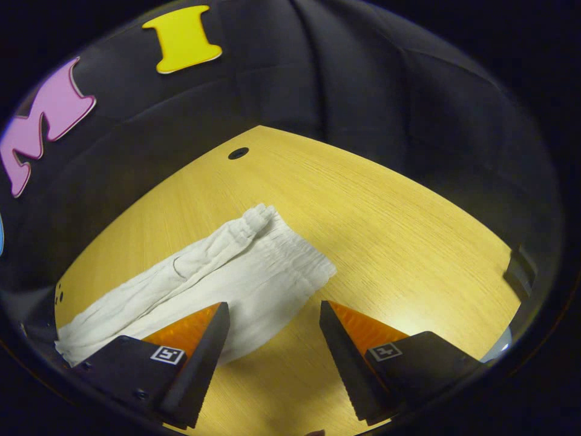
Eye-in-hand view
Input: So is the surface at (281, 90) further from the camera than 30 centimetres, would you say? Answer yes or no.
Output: yes
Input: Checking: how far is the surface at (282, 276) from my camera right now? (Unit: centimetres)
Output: The estimated depth of the surface at (282, 276) from the camera is 19.2 centimetres.
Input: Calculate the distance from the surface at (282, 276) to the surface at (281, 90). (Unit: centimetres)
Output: The direct distance between the surface at (282, 276) and the surface at (281, 90) works out to 60.3 centimetres.
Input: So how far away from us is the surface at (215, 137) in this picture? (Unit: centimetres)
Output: The surface at (215, 137) is at a depth of 49.1 centimetres.
